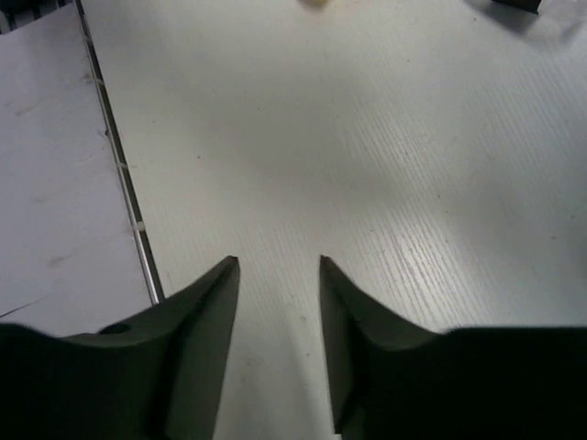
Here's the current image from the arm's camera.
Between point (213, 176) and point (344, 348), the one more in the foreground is point (344, 348).
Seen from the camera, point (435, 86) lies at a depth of 12.1 in.
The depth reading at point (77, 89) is 14.0 in.
